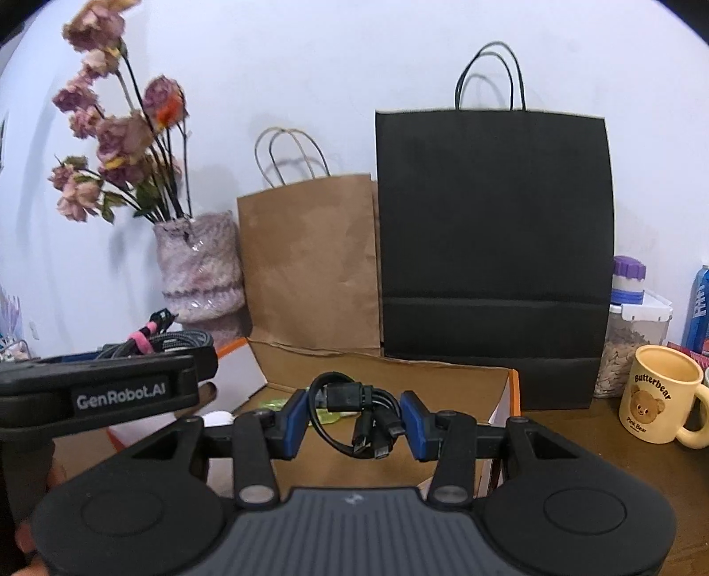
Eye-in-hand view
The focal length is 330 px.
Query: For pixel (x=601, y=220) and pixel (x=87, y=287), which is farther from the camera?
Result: Pixel (x=87, y=287) is farther.
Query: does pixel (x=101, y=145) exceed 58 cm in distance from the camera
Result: no
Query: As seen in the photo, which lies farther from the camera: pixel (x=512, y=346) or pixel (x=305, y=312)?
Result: Looks like pixel (x=305, y=312).
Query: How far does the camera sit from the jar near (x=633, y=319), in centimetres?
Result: About 26.7 cm from the camera.
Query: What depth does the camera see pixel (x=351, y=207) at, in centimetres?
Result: The camera is 38.4 cm from pixel (x=351, y=207).
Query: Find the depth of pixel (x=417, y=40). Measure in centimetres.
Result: 32.5 cm.
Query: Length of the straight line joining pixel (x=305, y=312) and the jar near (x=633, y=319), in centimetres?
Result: Looks like 40.4 cm.
